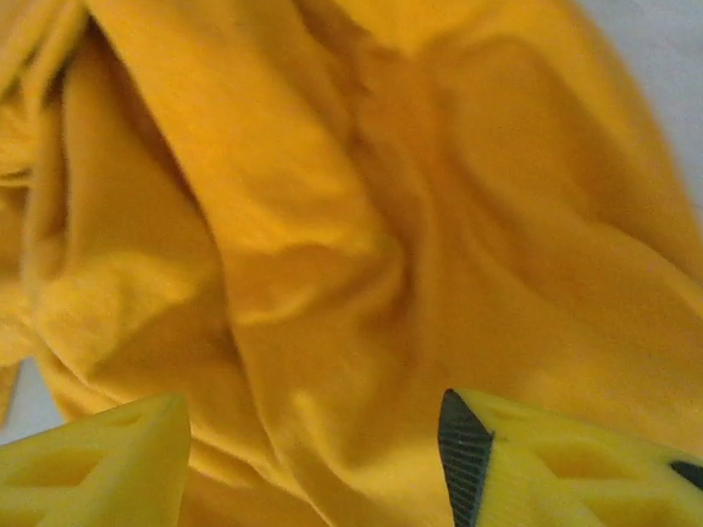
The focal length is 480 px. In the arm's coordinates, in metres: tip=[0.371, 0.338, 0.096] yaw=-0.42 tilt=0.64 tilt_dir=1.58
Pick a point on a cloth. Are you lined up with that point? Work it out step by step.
Cloth: pixel (308, 186)
Spot straight below the gripper: (359, 379)
Error right in the picture ≈ -0.015 m
Error up in the picture ≈ 0.056 m
Picture right, in the arm's axes = (cos(yaw), sin(yaw)) = (cos(-0.42), sin(-0.42)) = (0.913, -0.408)
Picture up, in the arm's axes = (-sin(yaw), cos(yaw)) = (0.408, 0.913)
Move = error right × picture right + error up × picture up = -0.015 × (0.913, -0.408) + 0.056 × (0.408, 0.913) = (0.009, 0.057) m
Goal = tip + move = (0.371, 0.338) + (0.009, 0.057) = (0.380, 0.395) m
Distance to move = √(0.009² + 0.057²) = 0.058 m
Lined up (within 0.02 m)? 0.058 ≥ 0.02, so no
